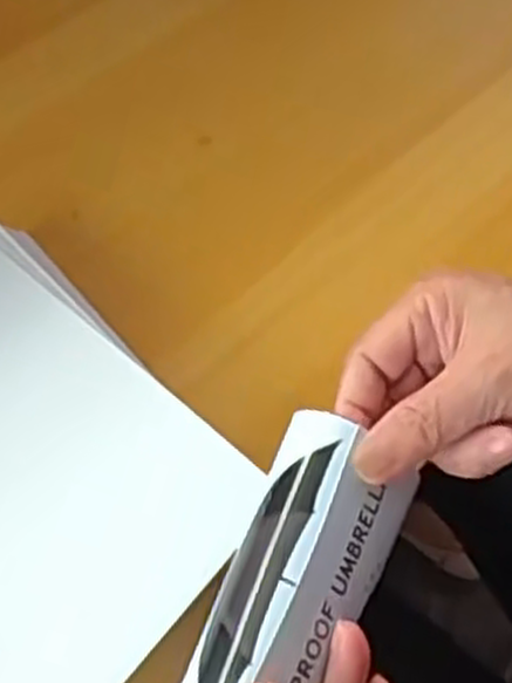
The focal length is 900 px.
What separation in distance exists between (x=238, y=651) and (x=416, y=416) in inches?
3.70

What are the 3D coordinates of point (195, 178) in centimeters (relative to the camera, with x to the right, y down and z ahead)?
(-3.2, -8.5, 46.1)

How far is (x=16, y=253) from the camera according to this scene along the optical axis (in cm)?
41.7

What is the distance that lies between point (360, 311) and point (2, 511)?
0.613 ft

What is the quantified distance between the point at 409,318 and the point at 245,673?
0.131m

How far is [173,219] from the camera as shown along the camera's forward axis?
45.0 cm

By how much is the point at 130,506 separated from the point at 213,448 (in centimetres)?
3.9

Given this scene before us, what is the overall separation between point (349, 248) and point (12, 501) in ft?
0.646

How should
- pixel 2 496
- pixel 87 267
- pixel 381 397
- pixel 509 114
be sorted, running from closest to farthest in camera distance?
pixel 381 397 < pixel 2 496 < pixel 87 267 < pixel 509 114

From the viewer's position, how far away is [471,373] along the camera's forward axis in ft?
1.036

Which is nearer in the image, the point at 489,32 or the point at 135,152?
the point at 135,152

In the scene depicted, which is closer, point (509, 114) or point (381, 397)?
point (381, 397)

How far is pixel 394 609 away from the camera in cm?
50.8

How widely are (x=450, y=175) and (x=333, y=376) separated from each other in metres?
0.128

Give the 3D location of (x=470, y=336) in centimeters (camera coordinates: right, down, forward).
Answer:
(7.8, -0.3, 32.7)

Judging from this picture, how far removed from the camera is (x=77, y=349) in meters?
0.392

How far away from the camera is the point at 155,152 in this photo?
0.464 meters

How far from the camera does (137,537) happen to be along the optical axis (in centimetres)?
36.7

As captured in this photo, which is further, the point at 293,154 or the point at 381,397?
the point at 293,154

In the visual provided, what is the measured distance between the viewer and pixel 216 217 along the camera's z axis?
0.453 m

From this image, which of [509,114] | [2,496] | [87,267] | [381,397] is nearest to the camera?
[381,397]

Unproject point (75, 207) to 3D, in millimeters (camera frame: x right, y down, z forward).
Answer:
(-91, -68, 449)

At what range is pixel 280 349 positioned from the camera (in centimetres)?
44.6
